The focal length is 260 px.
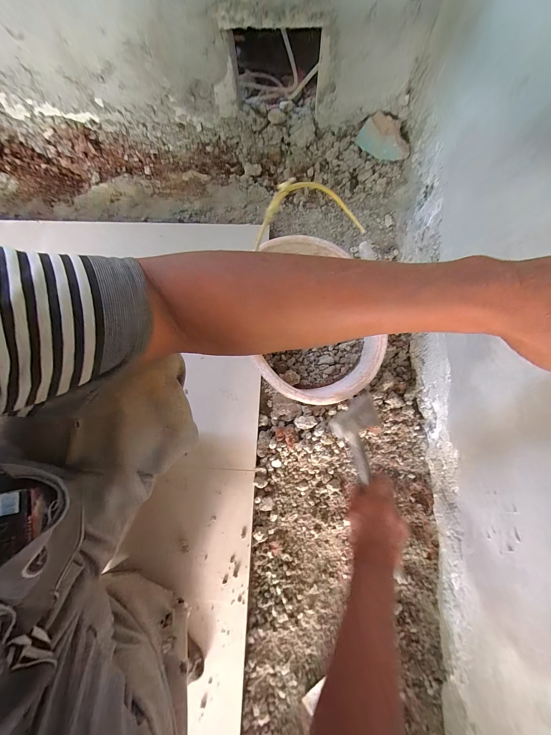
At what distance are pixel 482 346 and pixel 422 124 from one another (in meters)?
0.547

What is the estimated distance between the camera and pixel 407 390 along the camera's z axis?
545mm

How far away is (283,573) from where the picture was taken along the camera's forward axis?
0.517 m

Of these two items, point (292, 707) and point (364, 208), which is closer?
point (292, 707)

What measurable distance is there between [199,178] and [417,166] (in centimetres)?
57.0

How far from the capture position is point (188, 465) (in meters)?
0.549

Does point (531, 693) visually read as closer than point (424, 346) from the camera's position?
Yes

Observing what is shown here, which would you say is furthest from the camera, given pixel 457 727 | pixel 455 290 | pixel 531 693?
pixel 457 727

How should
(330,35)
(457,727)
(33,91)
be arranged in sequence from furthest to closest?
(33,91) > (330,35) > (457,727)

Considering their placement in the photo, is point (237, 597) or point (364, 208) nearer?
point (237, 597)

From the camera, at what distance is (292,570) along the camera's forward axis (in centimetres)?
52.1

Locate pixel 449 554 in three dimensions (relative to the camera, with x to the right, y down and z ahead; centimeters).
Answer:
(28.7, 30.9, 43.7)

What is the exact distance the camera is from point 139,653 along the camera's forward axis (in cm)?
30.9

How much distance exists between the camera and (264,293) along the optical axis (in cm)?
18.5

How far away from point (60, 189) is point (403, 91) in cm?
96.7

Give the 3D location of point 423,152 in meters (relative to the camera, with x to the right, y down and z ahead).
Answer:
(0.325, -0.470, 0.579)

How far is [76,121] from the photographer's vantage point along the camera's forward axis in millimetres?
737

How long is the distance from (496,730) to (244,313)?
1.987 feet

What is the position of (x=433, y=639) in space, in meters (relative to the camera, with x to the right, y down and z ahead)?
(0.285, 0.491, 0.477)

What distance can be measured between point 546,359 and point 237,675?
0.661 meters

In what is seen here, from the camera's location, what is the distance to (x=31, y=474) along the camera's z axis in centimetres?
19.3

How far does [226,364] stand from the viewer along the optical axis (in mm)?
587

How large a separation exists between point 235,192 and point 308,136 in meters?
0.250
